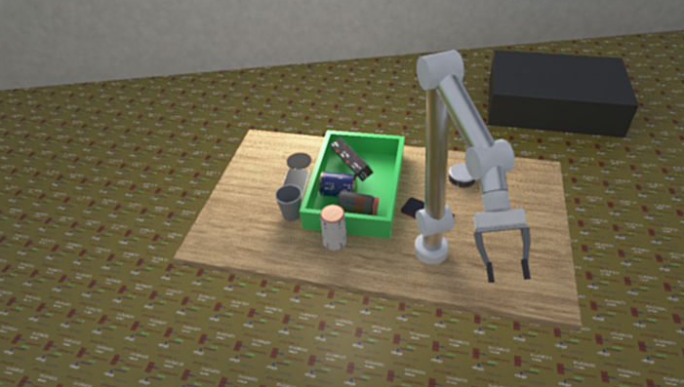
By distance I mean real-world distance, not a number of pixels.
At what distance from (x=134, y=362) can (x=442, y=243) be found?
1579 mm

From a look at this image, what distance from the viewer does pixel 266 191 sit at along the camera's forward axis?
5.191ft

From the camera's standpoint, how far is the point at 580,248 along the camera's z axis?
252.2 centimetres

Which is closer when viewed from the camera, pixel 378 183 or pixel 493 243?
pixel 493 243

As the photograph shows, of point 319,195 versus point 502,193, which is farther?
point 319,195

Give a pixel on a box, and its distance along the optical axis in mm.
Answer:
[351,159], 1517 mm

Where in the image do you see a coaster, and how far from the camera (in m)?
[299,160], 1.678 m

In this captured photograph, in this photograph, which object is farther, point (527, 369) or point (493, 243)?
point (527, 369)

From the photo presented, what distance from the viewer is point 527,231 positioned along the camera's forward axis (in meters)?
0.975

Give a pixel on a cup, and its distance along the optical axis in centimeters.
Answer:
(289, 196), 149.3 centimeters

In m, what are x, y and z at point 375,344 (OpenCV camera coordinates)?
(0.147, 0.666, 2.200)

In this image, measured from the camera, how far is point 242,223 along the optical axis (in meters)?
1.488

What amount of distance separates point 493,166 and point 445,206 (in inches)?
10.56

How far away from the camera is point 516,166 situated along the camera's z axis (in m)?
1.610

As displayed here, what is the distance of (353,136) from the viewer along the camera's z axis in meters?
1.653

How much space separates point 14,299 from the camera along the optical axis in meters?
2.467

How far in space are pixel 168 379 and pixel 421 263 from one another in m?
1.374

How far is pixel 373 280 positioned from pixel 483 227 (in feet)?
1.393

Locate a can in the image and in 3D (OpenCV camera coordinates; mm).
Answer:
(333, 227), at (-23, 91, 1324)

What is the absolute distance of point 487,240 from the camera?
1396mm

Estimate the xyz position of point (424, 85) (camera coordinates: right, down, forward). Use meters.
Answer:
(0.174, -0.227, 1.031)
